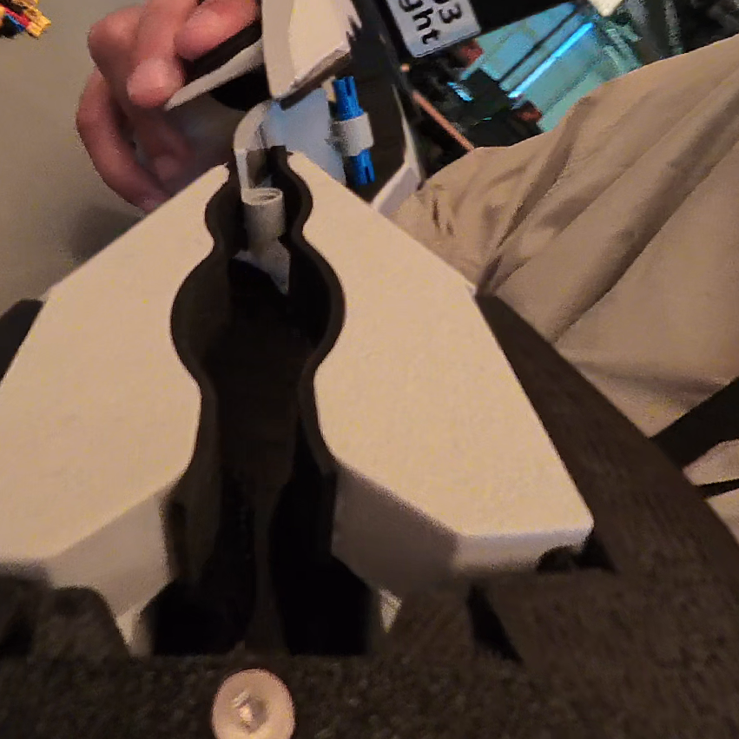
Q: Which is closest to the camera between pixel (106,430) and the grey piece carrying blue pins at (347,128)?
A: pixel (106,430)
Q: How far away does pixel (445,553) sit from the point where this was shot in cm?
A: 7.2
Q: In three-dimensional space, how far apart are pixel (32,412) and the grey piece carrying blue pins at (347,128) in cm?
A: 9.8
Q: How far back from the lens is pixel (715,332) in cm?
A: 35.1
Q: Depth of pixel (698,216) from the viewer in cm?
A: 38.1
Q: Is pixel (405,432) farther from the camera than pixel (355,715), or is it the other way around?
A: pixel (405,432)
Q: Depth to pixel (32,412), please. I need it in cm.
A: 7.6
